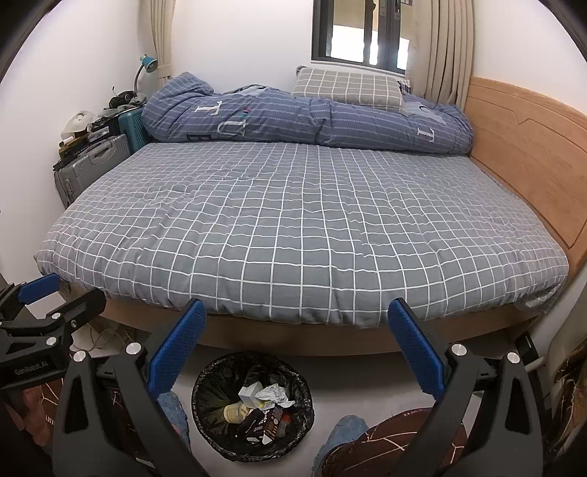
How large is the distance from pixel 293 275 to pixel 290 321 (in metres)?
0.08

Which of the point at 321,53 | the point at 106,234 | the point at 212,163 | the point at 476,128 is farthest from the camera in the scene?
the point at 321,53

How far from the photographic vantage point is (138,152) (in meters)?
0.95

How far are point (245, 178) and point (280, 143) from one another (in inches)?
16.94

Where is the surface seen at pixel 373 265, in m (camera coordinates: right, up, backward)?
(0.136, -0.047, -0.397)

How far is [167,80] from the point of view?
3.442ft

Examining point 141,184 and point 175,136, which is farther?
point 175,136

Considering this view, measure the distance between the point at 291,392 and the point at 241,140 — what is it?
3.478 ft

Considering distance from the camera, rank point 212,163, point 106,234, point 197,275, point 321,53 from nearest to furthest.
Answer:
1. point 197,275
2. point 106,234
3. point 212,163
4. point 321,53

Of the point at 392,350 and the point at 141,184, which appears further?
the point at 141,184

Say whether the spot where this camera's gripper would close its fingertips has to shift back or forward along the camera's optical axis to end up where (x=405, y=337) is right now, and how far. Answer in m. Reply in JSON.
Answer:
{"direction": "back", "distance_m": 0.042}

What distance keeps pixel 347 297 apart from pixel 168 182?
640 mm

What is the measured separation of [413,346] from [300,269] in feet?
0.98

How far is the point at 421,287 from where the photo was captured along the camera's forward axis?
1.191ft

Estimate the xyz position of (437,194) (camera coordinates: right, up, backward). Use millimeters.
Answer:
(456, 148, -637)

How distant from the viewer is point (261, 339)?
0.45 m

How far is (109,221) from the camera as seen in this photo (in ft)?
1.48

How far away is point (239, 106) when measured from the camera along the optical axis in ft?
3.02

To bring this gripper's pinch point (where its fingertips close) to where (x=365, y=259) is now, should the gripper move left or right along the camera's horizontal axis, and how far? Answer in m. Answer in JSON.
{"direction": "right", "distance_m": 0.122}

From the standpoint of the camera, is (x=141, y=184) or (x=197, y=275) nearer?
(x=197, y=275)

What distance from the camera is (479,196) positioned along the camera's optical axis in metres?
0.67

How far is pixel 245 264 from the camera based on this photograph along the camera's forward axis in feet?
1.25

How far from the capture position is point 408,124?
92.3 cm

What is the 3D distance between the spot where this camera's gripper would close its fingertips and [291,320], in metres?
0.25

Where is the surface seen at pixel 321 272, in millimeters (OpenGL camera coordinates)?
(38, -56, -375)

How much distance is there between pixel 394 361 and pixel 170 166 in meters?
1.16

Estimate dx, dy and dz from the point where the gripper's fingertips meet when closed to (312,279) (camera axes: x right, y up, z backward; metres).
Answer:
(0.022, -0.029, -0.237)
